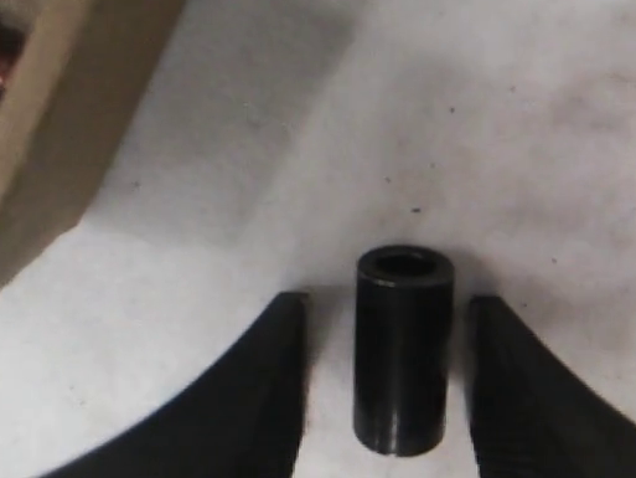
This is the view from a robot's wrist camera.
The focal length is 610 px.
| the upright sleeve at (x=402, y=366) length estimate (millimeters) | 37 |
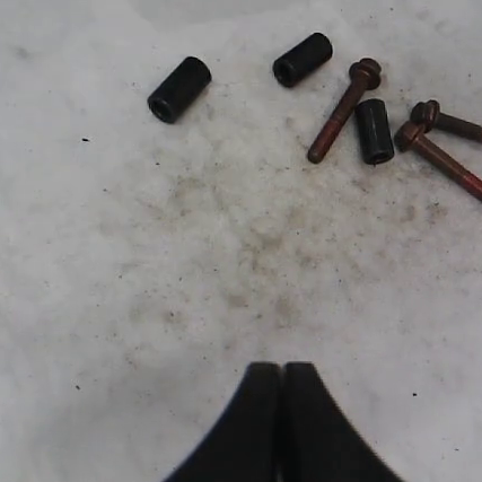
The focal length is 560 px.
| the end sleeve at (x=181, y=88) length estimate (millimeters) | 38 |
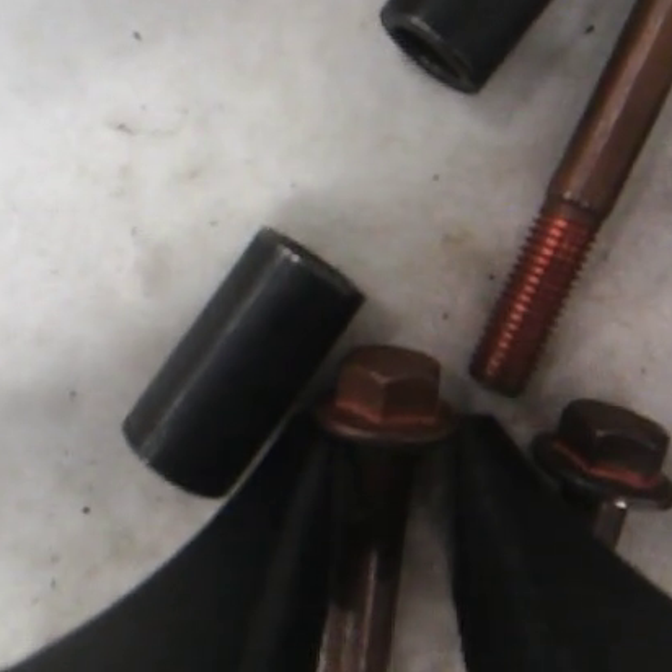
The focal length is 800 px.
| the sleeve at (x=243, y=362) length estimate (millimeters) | 33 |
